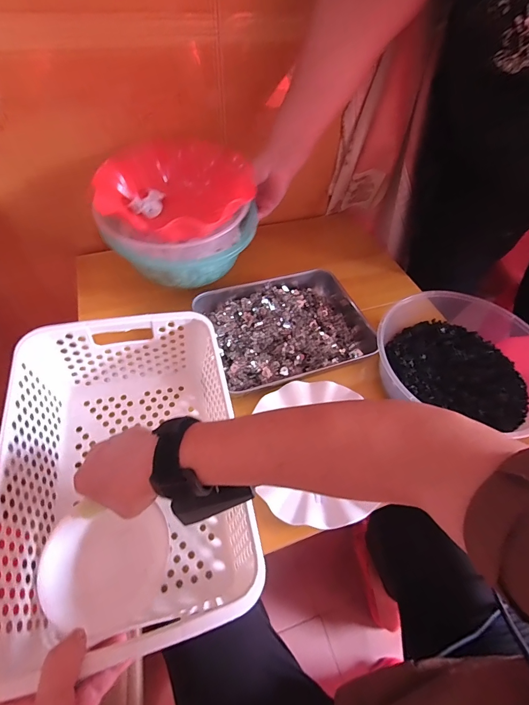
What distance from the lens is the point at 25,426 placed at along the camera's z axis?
37.3 centimetres

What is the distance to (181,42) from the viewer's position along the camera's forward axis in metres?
0.523

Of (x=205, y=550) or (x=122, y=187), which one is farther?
(x=122, y=187)

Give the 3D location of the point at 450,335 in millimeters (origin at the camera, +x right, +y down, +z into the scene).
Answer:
(299, -28, 571)

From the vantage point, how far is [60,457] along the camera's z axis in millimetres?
431

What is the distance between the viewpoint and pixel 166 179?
0.600 metres

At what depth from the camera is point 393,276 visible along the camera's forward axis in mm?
703

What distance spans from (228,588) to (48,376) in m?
0.308

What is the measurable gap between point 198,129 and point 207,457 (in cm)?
56.4

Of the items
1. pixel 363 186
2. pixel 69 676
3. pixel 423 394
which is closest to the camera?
pixel 69 676

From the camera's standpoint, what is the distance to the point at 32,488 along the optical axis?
36.6 centimetres

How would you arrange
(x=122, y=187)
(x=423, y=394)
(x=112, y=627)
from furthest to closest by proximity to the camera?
(x=122, y=187)
(x=423, y=394)
(x=112, y=627)

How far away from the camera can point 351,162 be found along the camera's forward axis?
0.720 metres

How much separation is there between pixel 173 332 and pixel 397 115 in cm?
56.0

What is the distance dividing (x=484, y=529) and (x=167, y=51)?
692 millimetres

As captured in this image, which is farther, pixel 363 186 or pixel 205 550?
pixel 363 186

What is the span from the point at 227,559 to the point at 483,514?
0.296 m

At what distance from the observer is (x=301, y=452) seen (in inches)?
9.38

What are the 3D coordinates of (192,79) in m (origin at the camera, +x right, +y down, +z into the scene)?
(-0.112, -0.428, 0.555)

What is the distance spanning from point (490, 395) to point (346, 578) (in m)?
0.601

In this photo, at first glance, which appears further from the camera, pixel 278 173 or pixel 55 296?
pixel 55 296

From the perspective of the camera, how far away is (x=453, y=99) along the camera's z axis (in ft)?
1.765

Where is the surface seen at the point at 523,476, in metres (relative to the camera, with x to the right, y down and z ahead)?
(0.125, 0.059, 0.173)
